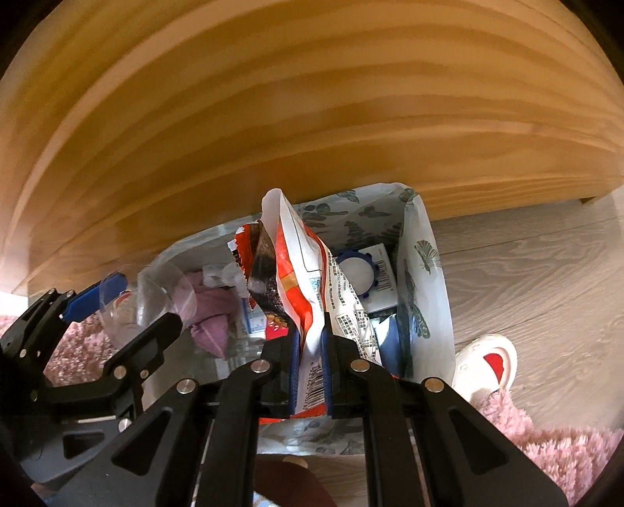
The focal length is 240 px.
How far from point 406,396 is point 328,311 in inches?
2.27

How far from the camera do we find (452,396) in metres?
0.055

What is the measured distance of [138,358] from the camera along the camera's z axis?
10.5cm

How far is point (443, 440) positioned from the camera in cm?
4.1

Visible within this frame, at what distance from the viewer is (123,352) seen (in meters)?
0.102

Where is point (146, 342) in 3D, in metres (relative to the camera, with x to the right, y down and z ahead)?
(-0.097, 0.048, 0.112)

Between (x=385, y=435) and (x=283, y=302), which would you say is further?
(x=283, y=302)

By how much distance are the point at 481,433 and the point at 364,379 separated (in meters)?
0.042

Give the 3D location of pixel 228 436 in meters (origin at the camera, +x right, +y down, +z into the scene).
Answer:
(-0.020, 0.044, 0.045)

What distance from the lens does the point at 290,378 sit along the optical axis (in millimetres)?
72

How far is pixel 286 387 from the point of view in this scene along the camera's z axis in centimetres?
6.8

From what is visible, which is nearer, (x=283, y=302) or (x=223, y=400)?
(x=223, y=400)

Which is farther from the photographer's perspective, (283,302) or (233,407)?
(283,302)

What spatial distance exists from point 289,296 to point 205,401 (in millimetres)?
61

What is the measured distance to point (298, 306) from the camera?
0.110 metres

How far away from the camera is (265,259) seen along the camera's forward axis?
0.124 metres

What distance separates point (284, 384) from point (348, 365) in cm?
2.3

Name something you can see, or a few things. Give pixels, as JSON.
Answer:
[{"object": "plastic bottle", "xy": [156, 296]}, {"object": "white slipper", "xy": [488, 363]}, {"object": "trash bag", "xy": [425, 273]}, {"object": "crumpled pink cloth", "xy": [211, 312]}, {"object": "blue ring-shaped lid", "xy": [361, 277]}, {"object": "pale wood floor", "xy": [538, 281]}]
